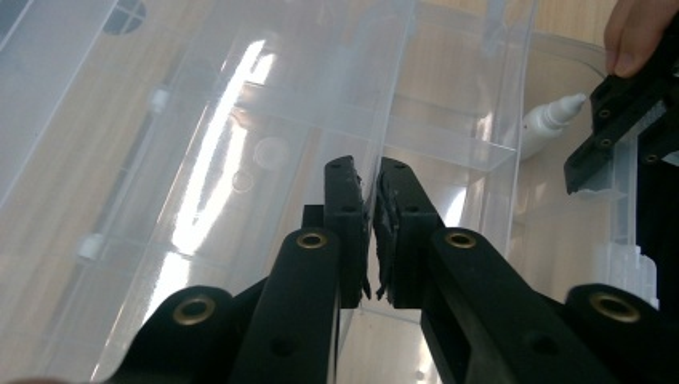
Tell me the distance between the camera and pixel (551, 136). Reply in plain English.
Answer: I'd estimate 27.1 centimetres.
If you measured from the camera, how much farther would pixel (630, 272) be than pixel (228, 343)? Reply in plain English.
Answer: That's about 13.7 centimetres.
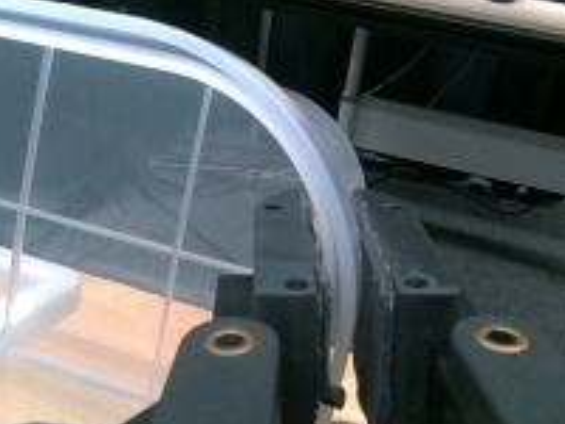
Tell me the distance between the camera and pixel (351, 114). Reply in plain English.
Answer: I'd estimate 164.3 centimetres.
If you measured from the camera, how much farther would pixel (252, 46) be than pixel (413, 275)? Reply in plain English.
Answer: That's about 188.1 centimetres.
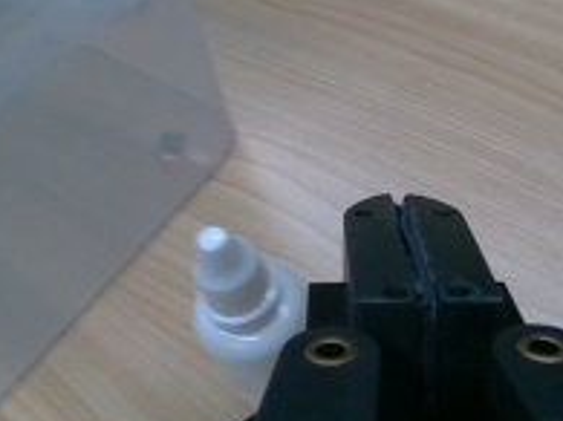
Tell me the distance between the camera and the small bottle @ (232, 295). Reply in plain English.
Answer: I'd estimate 14.6 centimetres.
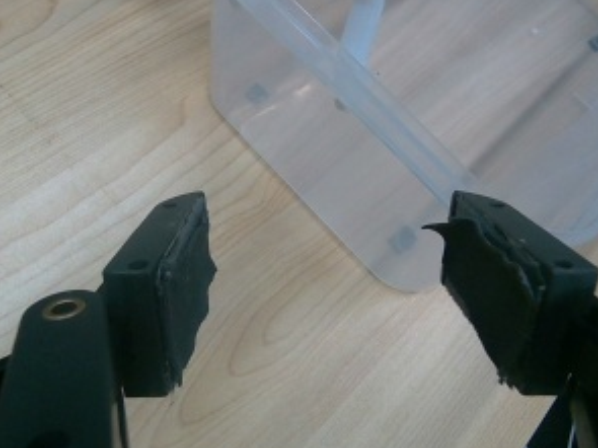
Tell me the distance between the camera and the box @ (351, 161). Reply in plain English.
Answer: I'd estimate 21.0 centimetres.
